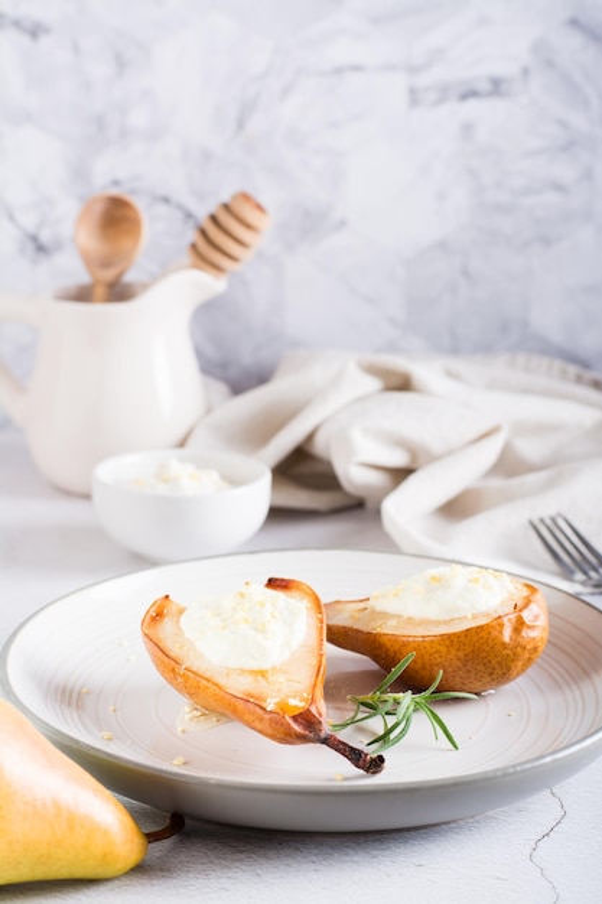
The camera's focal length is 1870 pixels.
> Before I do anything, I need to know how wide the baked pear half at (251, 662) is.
5.4 cm
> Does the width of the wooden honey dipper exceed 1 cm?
Yes
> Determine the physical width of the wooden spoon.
3.7 cm
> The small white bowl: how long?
8.4 cm
